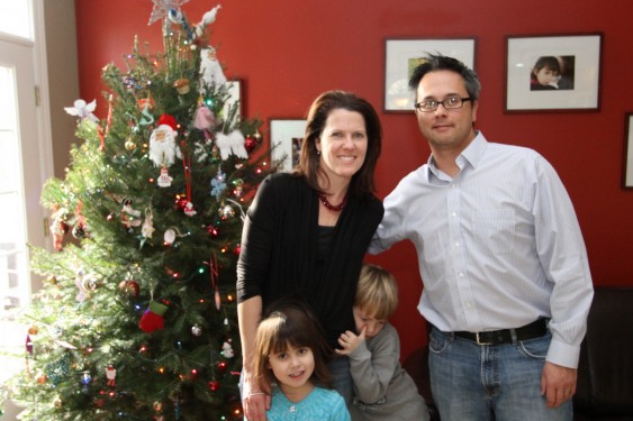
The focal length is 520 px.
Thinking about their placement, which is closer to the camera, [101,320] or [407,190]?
[407,190]

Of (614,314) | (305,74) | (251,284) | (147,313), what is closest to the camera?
(251,284)

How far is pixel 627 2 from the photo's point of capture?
2951 millimetres

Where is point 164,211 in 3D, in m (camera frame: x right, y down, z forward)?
(-0.62, 0.00, 2.16)

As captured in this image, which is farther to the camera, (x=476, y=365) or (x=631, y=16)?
(x=631, y=16)

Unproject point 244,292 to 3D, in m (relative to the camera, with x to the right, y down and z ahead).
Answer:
(-0.22, 0.25, 1.60)

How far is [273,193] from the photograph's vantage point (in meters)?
1.61

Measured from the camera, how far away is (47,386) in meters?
2.24

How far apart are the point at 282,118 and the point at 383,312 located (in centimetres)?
193

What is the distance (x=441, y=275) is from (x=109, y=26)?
2971mm

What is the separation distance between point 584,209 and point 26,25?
360 cm

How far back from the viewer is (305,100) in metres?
3.38

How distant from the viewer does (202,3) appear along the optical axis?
3.41 meters

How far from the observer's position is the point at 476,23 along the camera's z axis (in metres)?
3.11

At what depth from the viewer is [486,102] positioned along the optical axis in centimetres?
316

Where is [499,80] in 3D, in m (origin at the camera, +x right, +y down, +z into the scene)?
(1.12, -0.80, 3.13)

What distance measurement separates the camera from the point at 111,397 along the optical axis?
218cm

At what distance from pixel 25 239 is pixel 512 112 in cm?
305

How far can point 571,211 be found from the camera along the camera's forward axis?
5.22 feet

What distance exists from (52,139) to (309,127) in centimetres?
241

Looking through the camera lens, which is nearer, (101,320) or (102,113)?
(101,320)

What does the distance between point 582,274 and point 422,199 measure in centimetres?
56

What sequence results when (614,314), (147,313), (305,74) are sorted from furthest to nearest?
(305,74)
(614,314)
(147,313)
